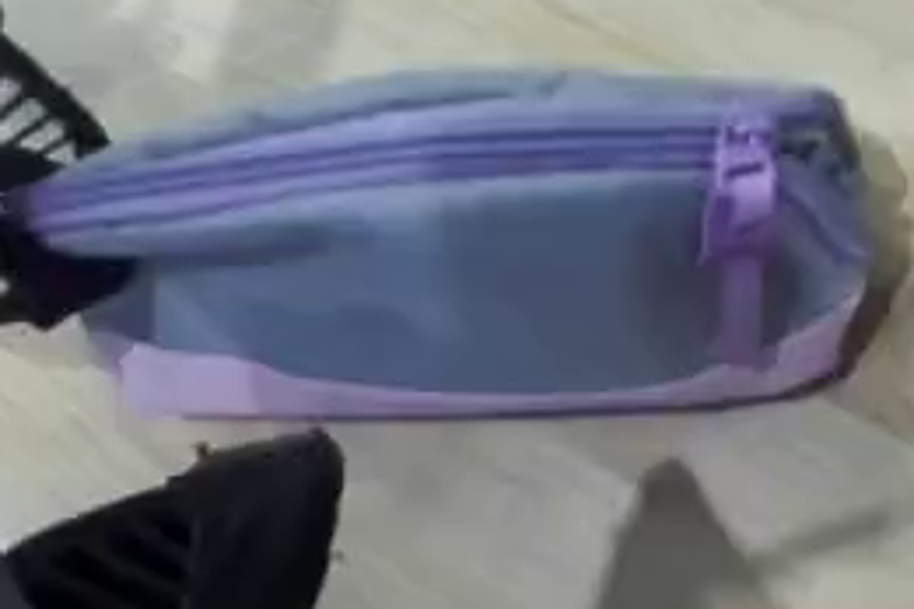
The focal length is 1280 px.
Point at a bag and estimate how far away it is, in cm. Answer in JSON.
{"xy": [442, 246], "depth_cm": 28.1}
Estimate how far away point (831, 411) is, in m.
0.344
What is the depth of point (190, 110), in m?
0.399
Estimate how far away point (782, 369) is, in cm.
31.4
